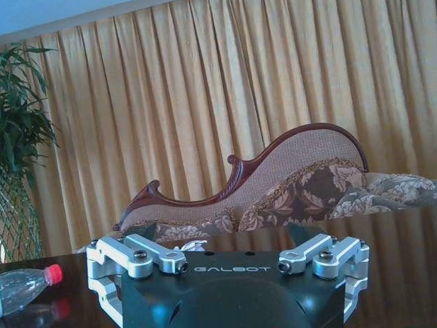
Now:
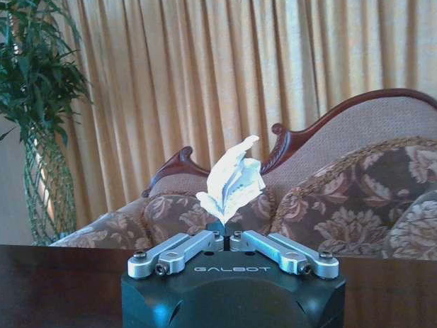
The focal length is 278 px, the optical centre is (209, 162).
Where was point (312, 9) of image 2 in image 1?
[250, 63]
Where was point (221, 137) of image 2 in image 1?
[182, 170]
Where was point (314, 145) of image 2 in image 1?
[262, 171]
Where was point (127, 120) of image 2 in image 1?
[91, 161]
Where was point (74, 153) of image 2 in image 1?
[35, 196]
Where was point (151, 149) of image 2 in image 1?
[116, 186]
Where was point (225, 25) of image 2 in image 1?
[180, 75]
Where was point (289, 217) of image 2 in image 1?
[249, 230]
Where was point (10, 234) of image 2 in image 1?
out of view
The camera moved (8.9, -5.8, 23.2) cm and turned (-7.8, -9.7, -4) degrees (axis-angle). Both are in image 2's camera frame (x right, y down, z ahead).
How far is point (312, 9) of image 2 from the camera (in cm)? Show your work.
In image 1: (250, 63)
Lens distortion: small
Without the rotation = (250, 63) rotated by (7.8, 9.7, 4) degrees = (313, 17)
Shift in y = 17 - 9 = 8 px, too small to triangulate
Depth: about 183.9 cm
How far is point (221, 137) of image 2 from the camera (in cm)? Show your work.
In image 1: (182, 170)
Lens distortion: small
Without the rotation = (182, 170) rotated by (7.8, 9.7, 4) degrees = (230, 132)
Shift in x = 230 - 221 = 9 px, too small to triangulate
Depth: about 219.8 cm
